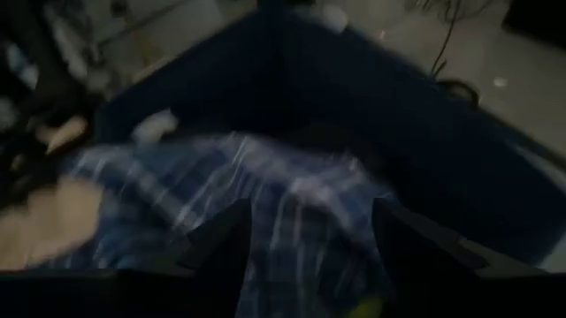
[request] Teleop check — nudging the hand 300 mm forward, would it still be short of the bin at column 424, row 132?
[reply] nope
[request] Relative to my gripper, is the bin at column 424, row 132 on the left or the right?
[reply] right
